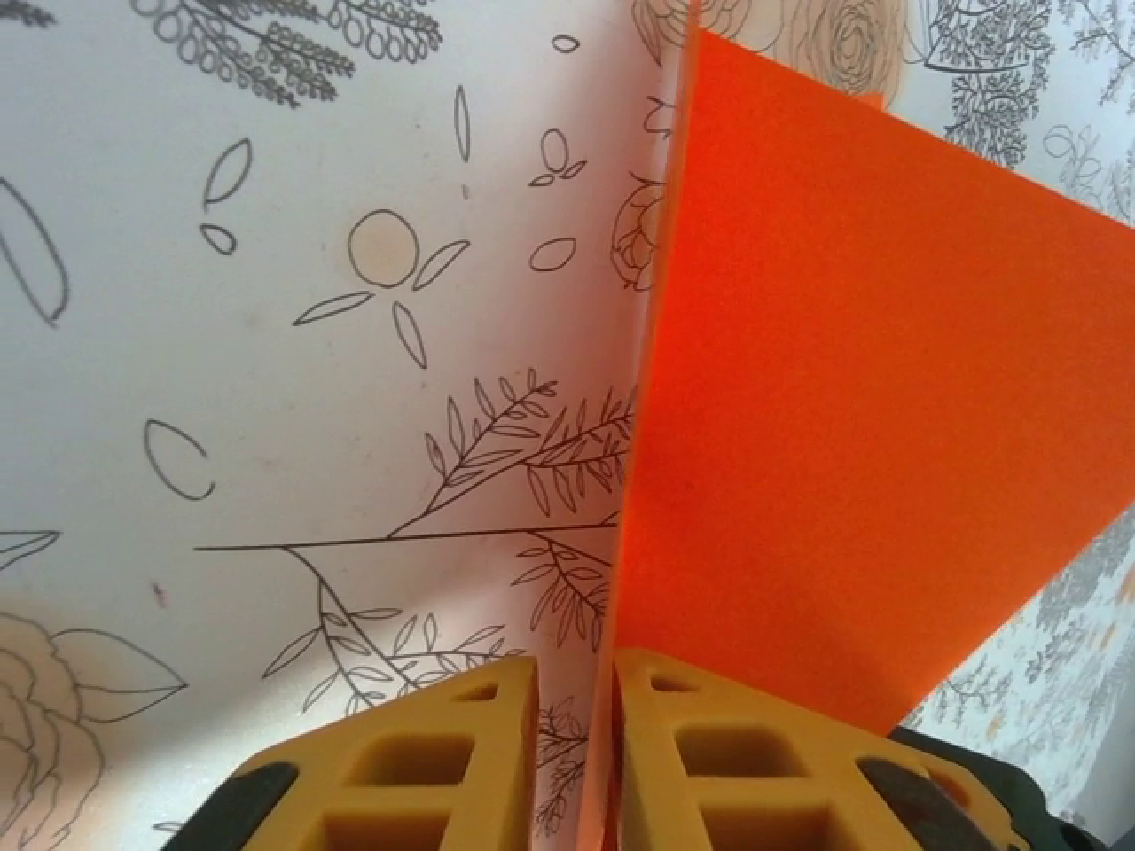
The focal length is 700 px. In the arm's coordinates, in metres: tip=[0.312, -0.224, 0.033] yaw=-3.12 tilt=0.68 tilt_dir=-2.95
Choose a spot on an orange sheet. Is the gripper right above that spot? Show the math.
Orange sheet: pixel (889, 417)
Going straight down, the gripper lands at: (481, 608)
Offset right in the picture ≈ 0.058 m
Offset up in the picture ≈ 0.027 m
Picture right, in the arm's axes = (cos(yaw), sin(yaw)) = (cos(-3.12), sin(-3.12)) = (-1.000, -0.022)
Picture up, in the arm's axes = (-sin(yaw), cos(yaw)) = (0.022, -1.000)
Move = offset right × picture right + offset up × picture up = 0.058 × (-1.000, -0.022) + 0.027 × (0.022, -1.000) = (-0.057, -0.028) m
Goal = tip + move = (0.312, -0.224) + (-0.057, -0.028) = (0.255, -0.252) m
Length of the move = √((-0.057)² + (-0.028)²) = 0.064 m
Lined up (within 0.02 m)? 0.064 ≥ 0.02, so no
